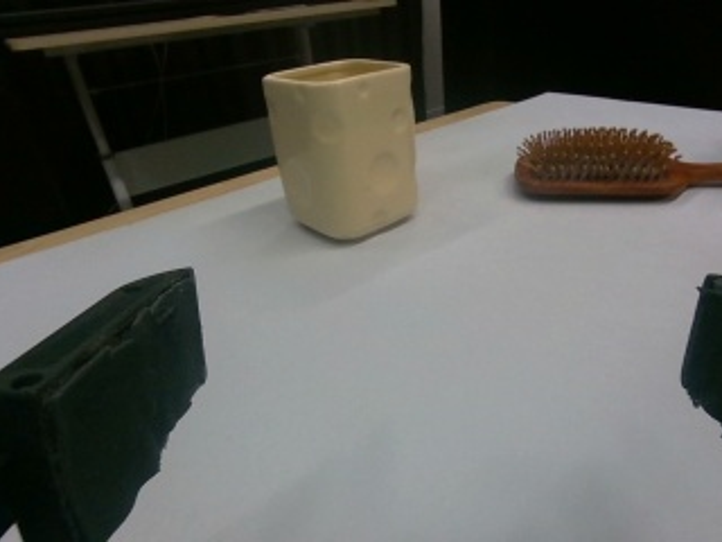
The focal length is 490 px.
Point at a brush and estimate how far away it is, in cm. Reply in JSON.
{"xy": [594, 165], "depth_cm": 37.3}
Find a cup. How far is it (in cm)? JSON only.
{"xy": [341, 145], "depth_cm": 31.3}
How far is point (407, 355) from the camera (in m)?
0.243
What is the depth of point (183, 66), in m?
1.643
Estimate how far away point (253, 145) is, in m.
1.805
